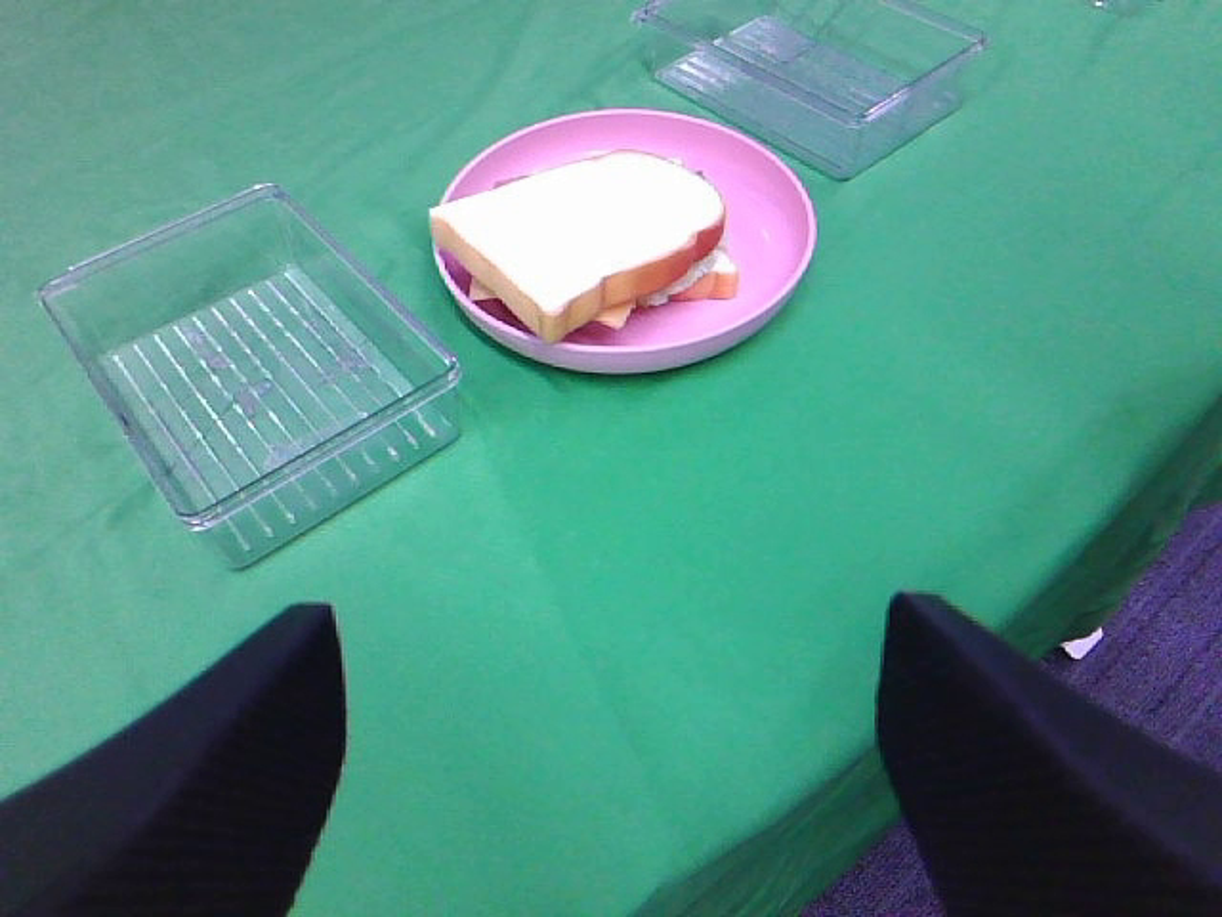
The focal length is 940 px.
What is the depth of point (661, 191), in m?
0.51
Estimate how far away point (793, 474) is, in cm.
44.5
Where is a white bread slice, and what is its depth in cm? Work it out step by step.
Pixel: (575, 239)
Endpoints: (479, 278), (720, 200)
Size in the image = √((720 - 479)² + (278 - 200)²) = 253 px
Actual size ≈ 13.6 cm
Depth = focal length × actual size / size in the image = 940 × 13.6 / 253 = 50.5 cm
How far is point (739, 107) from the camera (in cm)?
62.2
